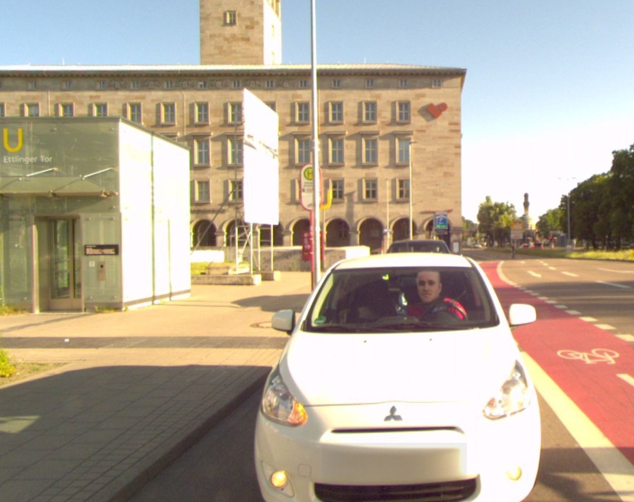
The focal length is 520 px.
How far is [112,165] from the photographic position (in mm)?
12584

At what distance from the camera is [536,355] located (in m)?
7.12

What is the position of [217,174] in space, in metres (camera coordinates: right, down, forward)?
(-9.58, -8.11, 59.54)

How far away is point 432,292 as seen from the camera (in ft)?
13.2

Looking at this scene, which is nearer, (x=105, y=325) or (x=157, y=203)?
(x=105, y=325)

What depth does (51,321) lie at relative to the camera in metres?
12.8

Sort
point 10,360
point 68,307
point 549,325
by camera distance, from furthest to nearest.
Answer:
point 68,307, point 549,325, point 10,360

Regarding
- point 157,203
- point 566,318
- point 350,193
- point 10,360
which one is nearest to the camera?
point 10,360

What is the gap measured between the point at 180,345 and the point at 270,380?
6.06 meters

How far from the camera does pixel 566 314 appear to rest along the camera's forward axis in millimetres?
10506

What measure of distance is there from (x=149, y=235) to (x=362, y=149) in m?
44.6

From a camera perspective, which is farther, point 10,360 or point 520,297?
point 520,297

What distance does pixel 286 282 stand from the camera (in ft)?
72.5

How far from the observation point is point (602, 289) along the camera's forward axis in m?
15.1

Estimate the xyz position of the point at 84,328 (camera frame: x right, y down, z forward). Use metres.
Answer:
(-4.16, 1.46, 11.22)

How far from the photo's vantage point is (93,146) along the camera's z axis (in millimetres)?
12660

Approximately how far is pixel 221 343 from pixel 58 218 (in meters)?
5.93

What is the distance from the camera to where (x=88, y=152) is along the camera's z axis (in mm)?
12723

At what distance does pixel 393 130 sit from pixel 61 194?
46.3 meters

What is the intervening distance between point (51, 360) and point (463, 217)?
49.9m

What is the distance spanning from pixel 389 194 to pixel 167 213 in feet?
140

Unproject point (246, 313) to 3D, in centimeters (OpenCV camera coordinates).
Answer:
(-147, 146, 1310)

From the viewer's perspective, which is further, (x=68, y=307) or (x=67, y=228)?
(x=67, y=228)
